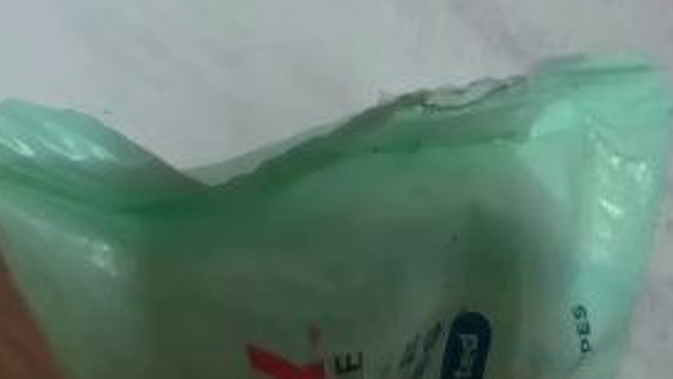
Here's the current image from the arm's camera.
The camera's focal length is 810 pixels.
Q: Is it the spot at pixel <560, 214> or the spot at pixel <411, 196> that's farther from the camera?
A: The spot at pixel <560, 214>.
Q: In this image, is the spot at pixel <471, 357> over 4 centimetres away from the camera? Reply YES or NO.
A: YES.
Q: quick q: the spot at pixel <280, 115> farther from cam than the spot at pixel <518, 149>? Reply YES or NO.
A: YES.
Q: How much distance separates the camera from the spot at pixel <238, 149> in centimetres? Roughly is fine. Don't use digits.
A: Seventeen centimetres.
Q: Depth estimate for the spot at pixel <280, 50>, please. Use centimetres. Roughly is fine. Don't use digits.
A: Fifteen centimetres.
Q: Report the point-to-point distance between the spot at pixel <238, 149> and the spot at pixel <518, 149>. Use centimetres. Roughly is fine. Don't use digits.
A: Seven centimetres.
